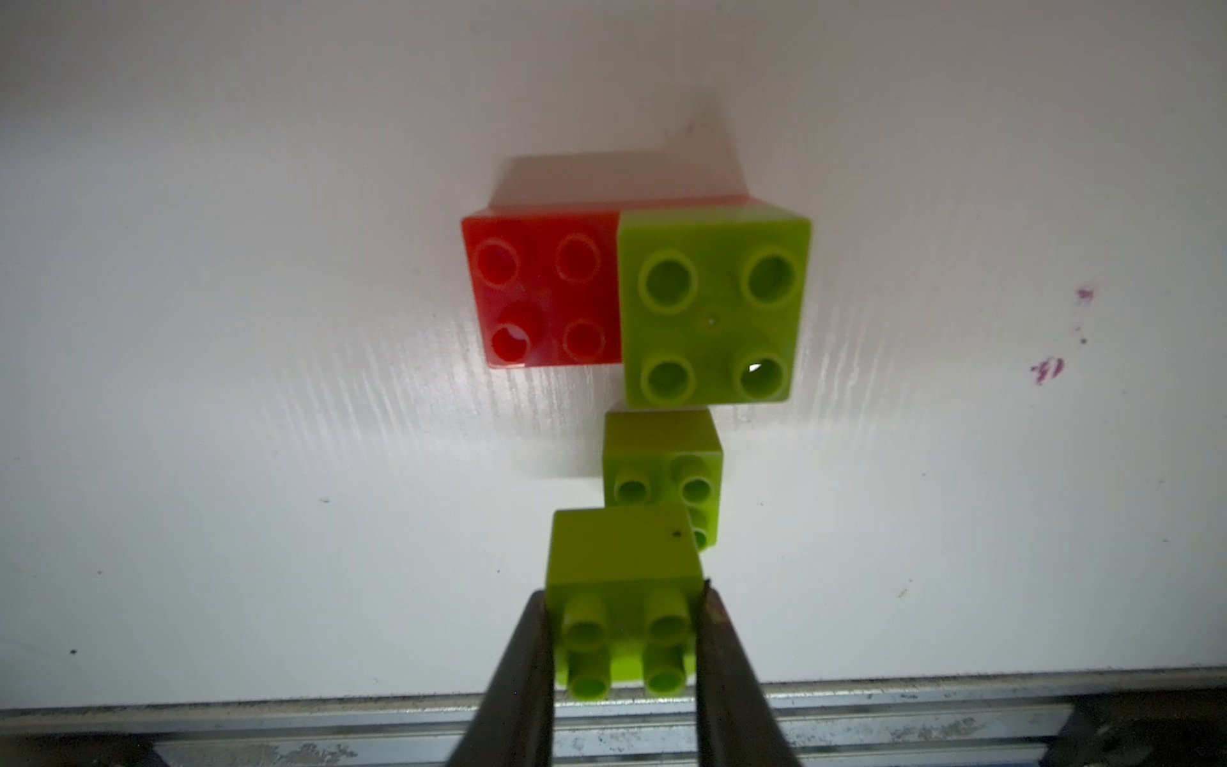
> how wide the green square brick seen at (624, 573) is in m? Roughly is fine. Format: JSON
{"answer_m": 0.03}
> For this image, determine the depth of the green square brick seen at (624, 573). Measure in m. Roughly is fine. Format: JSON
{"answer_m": 0.09}
